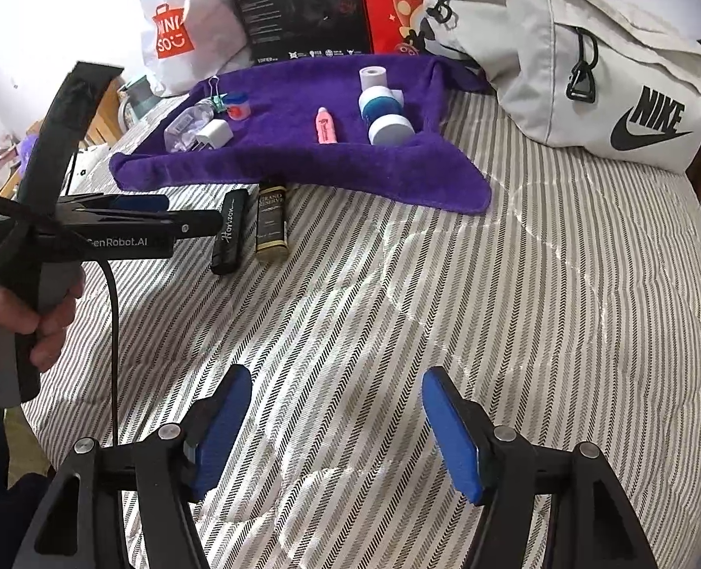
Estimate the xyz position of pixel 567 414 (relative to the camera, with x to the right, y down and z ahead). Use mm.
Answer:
(120, 70, 129)

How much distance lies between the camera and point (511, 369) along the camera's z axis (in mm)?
149

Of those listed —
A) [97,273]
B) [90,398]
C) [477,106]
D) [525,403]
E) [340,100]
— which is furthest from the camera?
[340,100]

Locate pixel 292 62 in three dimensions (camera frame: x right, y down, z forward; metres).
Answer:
(-0.071, -0.289, 0.323)

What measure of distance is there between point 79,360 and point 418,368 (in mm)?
273

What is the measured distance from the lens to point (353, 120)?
274 mm

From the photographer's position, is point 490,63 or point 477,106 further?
point 477,106

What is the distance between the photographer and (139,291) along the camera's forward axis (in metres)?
0.212

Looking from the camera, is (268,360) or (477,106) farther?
(477,106)

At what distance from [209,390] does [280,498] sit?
7.6 cm

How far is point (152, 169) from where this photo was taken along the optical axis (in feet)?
0.852

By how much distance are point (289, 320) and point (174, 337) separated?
0.279ft

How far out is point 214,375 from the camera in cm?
16.9

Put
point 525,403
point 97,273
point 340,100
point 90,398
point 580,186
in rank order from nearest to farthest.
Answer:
point 525,403
point 90,398
point 580,186
point 97,273
point 340,100

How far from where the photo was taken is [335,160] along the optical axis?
20.8cm

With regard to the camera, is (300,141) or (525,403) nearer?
(525,403)

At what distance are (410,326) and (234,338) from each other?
0.105 m

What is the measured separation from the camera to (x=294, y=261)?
204 millimetres

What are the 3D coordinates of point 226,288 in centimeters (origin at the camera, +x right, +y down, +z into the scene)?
(-8.4, 0.2, 20.1)

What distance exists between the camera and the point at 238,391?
0.098m

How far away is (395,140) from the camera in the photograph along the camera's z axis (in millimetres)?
218

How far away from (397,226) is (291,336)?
0.327 feet

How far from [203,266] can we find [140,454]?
0.176 metres
